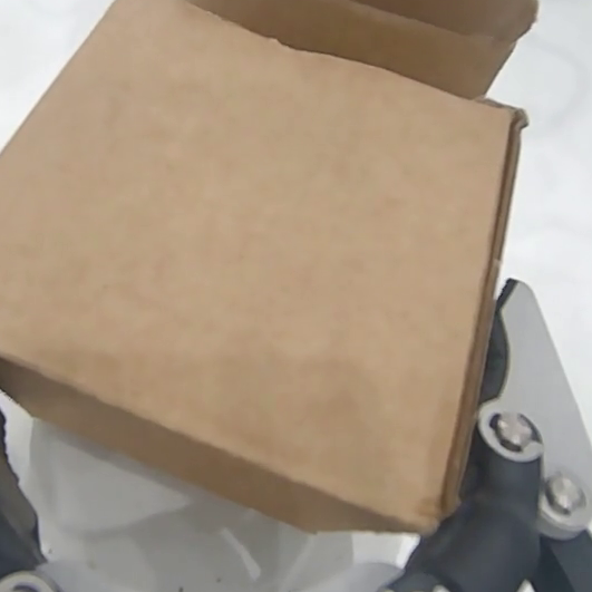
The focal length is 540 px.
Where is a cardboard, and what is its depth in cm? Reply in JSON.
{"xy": [226, 261], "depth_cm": 8.4}
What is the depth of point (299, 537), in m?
0.14
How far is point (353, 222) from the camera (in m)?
0.09
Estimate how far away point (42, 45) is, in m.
0.21
